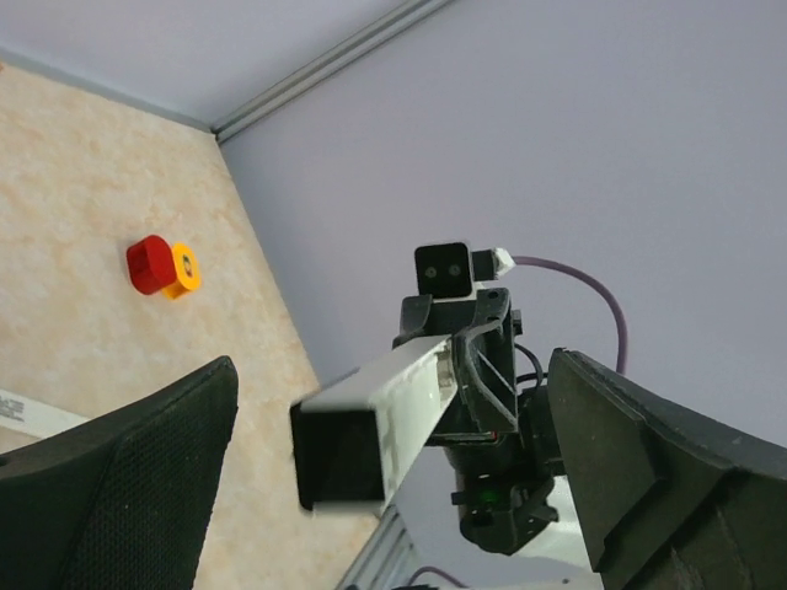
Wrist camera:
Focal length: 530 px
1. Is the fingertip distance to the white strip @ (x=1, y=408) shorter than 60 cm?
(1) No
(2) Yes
2
